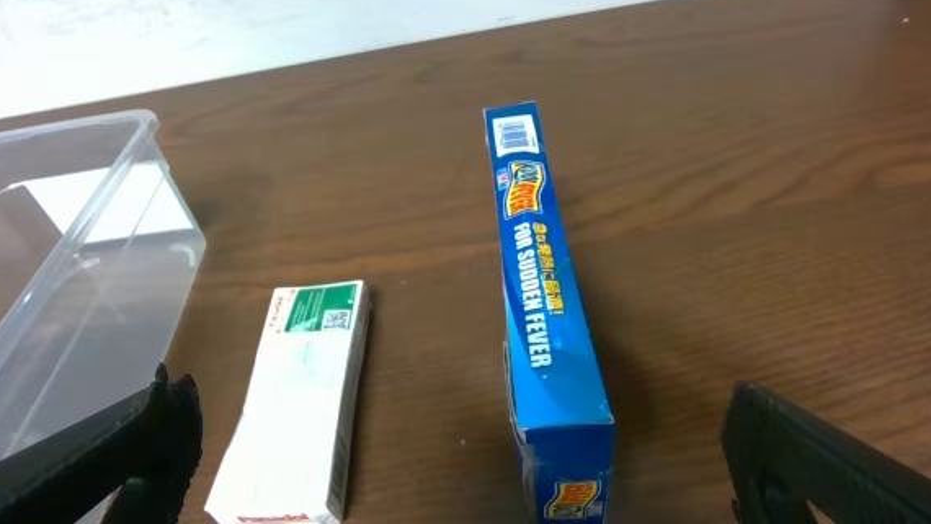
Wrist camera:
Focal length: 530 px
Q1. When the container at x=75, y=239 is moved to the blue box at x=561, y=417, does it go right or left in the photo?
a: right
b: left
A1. a

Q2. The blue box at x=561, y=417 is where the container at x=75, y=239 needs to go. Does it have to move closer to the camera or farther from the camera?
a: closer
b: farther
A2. a

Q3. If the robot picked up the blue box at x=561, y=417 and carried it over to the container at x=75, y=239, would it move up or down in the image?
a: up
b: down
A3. a

